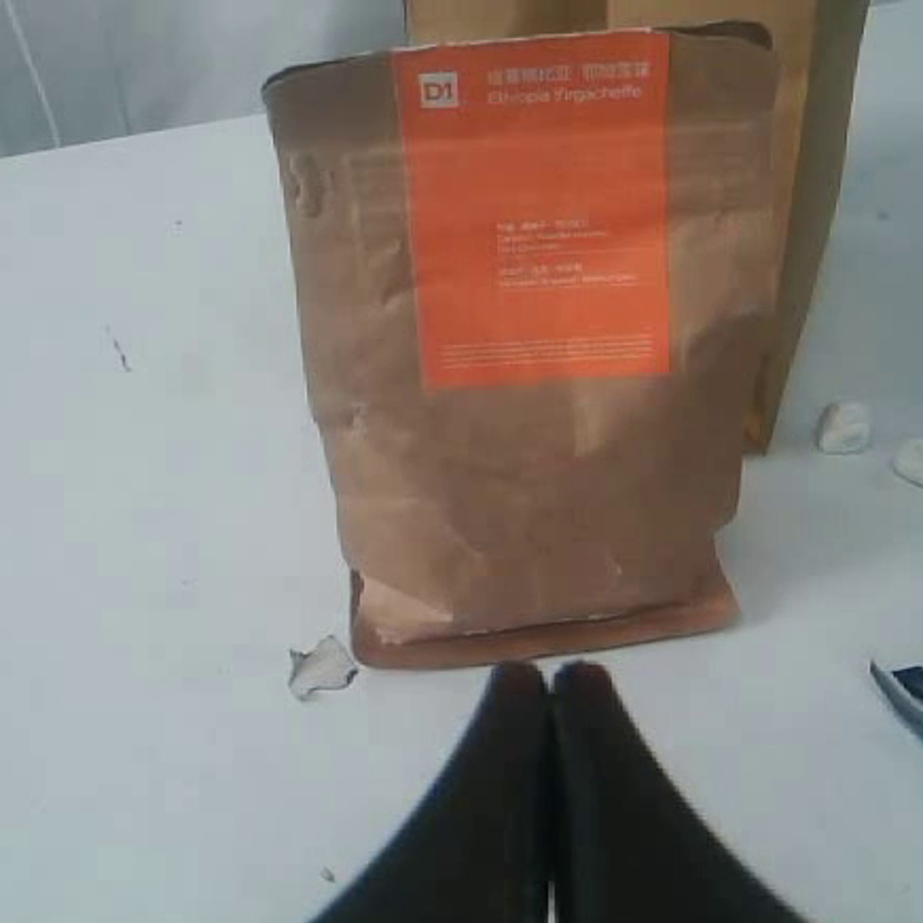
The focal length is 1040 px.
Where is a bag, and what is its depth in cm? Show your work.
Pixel: (530, 221)
Opposite edges: (307, 373), (768, 316)
Apparent size = sqrt((768 - 307)^2 + (373 - 316)^2) = 465 px
True size ≈ 11.6 cm
Depth = focal length * true size / apparent size = 1040 * 11.6 / 465 = 25.9 cm
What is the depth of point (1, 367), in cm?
43.9
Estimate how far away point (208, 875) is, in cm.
26.8
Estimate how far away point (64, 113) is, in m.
0.695
